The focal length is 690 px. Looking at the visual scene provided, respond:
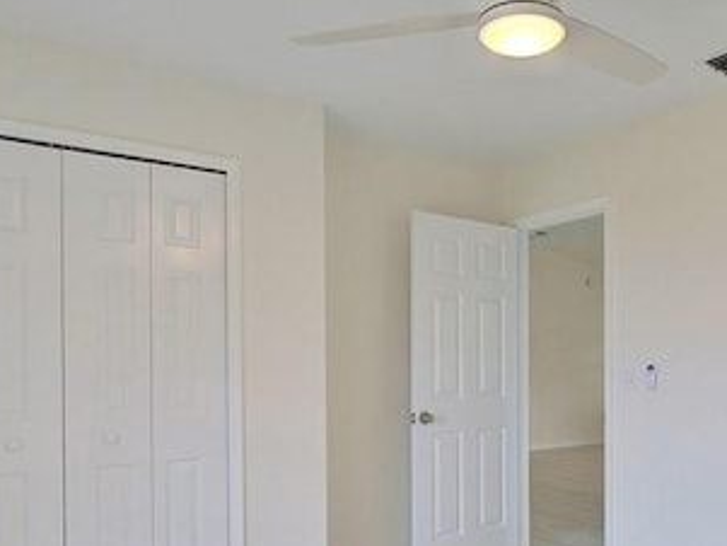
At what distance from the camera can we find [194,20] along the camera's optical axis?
108 inches

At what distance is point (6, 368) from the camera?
284cm

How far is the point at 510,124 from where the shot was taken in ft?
11.8

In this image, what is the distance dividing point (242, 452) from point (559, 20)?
223 centimetres

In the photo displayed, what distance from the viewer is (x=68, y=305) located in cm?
295

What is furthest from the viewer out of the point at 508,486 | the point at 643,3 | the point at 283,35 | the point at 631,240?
the point at 508,486

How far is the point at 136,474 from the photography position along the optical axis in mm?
2984

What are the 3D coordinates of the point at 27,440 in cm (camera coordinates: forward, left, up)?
(284, 121, -65)

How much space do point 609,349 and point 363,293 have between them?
1.39 m

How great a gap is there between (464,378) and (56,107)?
2.26 meters

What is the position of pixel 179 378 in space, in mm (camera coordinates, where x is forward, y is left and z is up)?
(3094, 739, -459)

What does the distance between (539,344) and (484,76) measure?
19.8 feet

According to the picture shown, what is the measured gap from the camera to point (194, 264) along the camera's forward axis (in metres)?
3.18

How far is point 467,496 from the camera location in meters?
3.82

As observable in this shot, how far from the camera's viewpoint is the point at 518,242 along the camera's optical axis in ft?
13.8

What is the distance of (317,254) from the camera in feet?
11.2

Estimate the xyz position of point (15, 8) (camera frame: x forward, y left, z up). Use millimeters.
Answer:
(2799, 1131, 872)

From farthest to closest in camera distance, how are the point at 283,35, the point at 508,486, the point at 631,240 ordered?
1. the point at 508,486
2. the point at 631,240
3. the point at 283,35

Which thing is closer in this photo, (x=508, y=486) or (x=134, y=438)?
(x=134, y=438)

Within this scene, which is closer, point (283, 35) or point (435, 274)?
point (283, 35)

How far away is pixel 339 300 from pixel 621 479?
1.79 metres

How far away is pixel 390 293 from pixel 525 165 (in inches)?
45.6

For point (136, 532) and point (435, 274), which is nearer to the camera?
point (136, 532)
